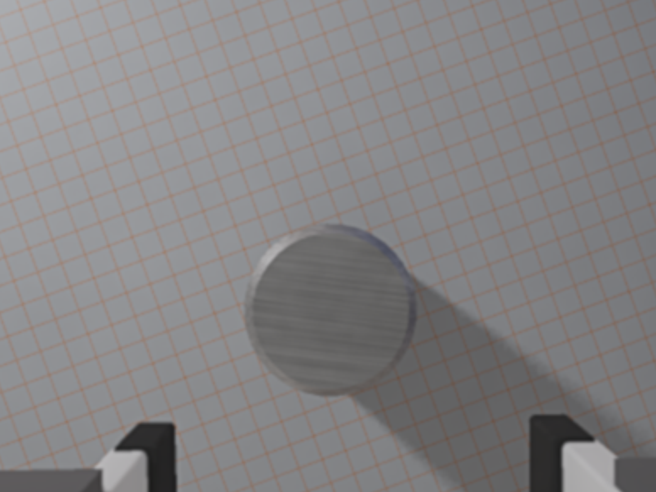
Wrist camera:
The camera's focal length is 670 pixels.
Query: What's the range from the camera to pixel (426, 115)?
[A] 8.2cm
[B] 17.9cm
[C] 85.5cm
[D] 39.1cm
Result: D
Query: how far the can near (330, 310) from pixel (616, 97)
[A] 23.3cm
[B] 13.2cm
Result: A
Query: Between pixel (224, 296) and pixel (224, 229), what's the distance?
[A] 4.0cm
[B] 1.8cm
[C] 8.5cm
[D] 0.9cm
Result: A
